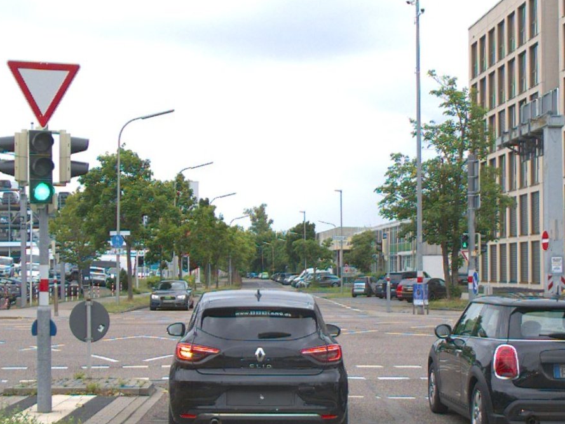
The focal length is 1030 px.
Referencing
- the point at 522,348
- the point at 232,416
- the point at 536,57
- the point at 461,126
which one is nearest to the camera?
the point at 232,416

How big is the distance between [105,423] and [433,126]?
4917cm

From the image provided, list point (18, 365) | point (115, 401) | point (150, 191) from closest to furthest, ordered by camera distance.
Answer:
1. point (115, 401)
2. point (18, 365)
3. point (150, 191)

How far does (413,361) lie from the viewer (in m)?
19.3

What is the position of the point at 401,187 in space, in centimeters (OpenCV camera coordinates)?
(652, -129, 5653)

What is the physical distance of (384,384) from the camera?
51.1 feet

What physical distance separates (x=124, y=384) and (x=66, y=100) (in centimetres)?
409

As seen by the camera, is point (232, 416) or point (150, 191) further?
point (150, 191)

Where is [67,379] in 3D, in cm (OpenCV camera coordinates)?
(-319, 236, 1513)

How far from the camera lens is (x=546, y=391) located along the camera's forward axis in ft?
30.8

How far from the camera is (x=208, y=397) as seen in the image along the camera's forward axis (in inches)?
353

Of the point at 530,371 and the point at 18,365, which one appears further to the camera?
the point at 18,365

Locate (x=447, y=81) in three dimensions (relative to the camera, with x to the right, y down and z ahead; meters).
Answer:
(8.87, -6.65, 55.71)

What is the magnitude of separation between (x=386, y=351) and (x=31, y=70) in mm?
11626

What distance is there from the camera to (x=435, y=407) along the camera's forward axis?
41.5ft

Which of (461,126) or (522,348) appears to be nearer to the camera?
(522,348)

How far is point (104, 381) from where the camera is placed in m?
14.5

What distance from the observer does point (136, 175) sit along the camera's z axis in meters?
54.9

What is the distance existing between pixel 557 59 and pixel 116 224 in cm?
3759

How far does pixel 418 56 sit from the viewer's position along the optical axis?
45.1m

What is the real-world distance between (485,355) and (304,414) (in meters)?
1.98

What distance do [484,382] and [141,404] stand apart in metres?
4.49

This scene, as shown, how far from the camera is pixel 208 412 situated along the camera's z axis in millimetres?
8950
